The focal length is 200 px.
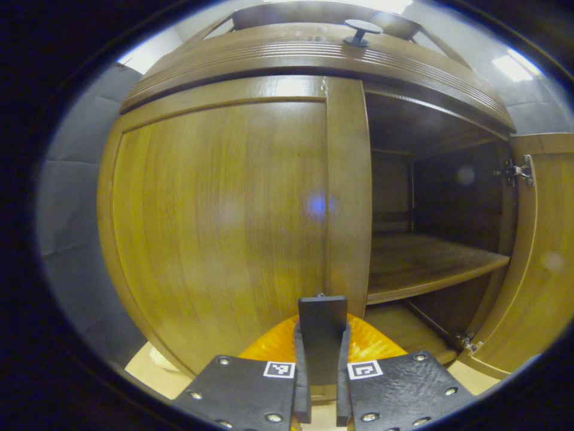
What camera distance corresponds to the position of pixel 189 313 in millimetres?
128

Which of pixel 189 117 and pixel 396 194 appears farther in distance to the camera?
pixel 396 194

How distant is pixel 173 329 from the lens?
131mm

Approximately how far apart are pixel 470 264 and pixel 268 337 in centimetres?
26.7

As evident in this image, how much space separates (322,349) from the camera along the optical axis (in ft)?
0.277

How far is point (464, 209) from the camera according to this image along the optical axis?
0.258 meters

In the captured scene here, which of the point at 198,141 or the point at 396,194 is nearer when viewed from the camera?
the point at 198,141

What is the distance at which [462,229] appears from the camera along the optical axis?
264 mm

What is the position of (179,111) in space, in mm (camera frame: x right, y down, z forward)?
(-92, -95, 116)

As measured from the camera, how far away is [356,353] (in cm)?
6.7

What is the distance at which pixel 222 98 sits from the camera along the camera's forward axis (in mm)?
114

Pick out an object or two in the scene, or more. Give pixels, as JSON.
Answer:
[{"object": "shoe cabinet", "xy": [315, 57]}]

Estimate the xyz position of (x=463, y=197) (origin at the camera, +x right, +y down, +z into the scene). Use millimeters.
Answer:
(349, -44, 261)

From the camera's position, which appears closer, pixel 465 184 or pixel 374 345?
pixel 374 345

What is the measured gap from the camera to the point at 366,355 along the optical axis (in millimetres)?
64

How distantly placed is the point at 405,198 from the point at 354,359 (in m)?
0.504

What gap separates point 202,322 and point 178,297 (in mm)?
32
